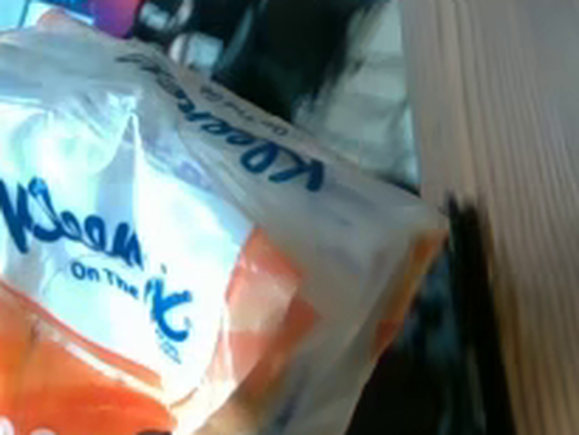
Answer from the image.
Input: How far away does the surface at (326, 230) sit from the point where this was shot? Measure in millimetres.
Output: 94
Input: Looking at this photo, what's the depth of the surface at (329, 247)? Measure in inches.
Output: 3.6
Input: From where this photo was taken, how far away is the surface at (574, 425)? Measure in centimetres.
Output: 40.8
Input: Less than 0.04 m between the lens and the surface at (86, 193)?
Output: no
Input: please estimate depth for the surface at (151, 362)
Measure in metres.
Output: 0.095
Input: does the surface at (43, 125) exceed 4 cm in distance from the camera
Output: yes
